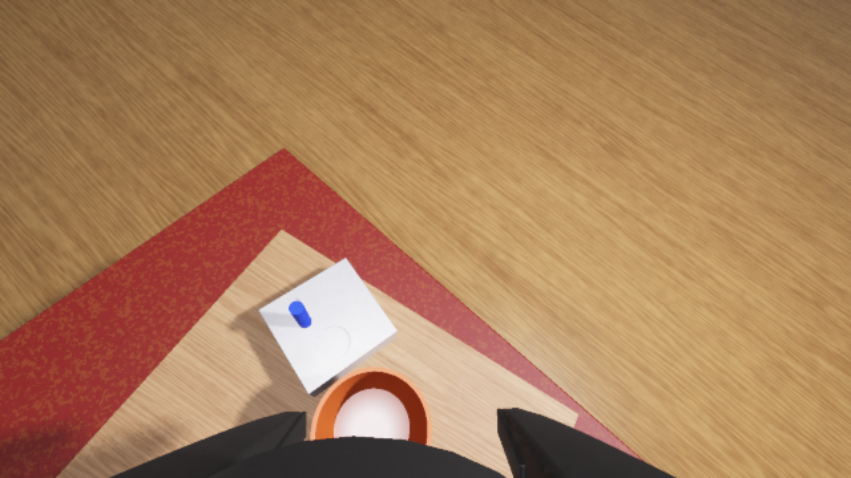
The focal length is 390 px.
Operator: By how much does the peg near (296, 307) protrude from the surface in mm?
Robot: 44 mm.
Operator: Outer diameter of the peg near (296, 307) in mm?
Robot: 11 mm.
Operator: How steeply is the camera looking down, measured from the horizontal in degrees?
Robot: 63 degrees.
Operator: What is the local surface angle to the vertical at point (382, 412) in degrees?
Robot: 90 degrees.
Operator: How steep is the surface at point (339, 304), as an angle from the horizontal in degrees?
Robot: 0 degrees.
